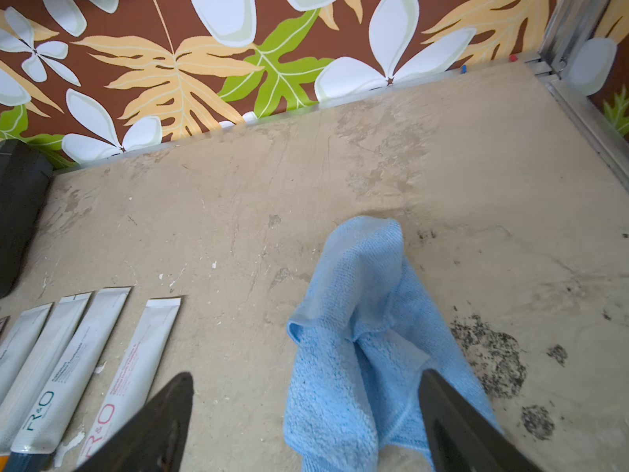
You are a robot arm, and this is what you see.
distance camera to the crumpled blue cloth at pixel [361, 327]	195 mm
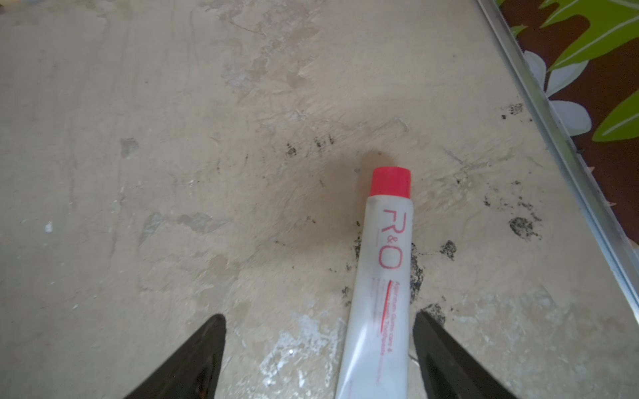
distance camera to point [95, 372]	161 mm
